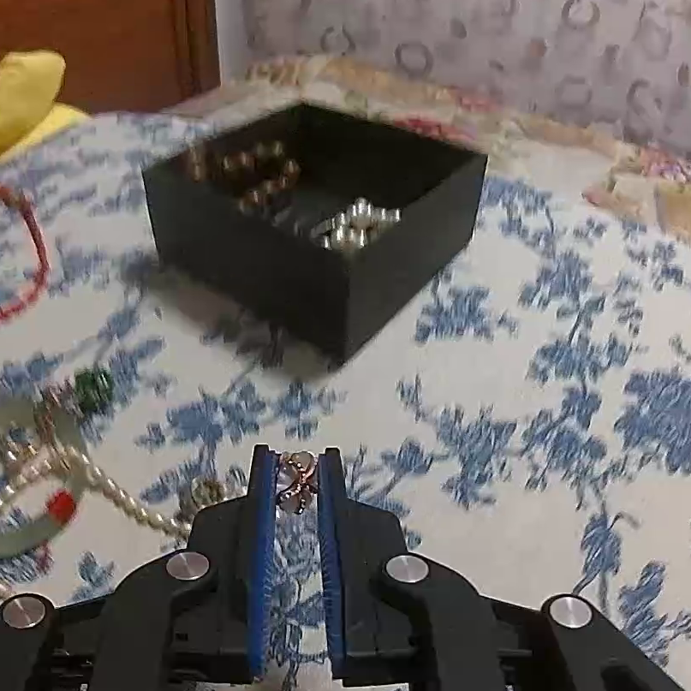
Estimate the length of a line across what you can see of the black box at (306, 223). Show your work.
Physical size: about 15.6 cm
Endpoints: (143, 173), (443, 266)
Size in the image = sqrt((443 - 143)^2 + (266 - 173)^2) = 314 px
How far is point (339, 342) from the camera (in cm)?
21.6
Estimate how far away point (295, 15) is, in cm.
197.5
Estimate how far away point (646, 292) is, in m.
0.26
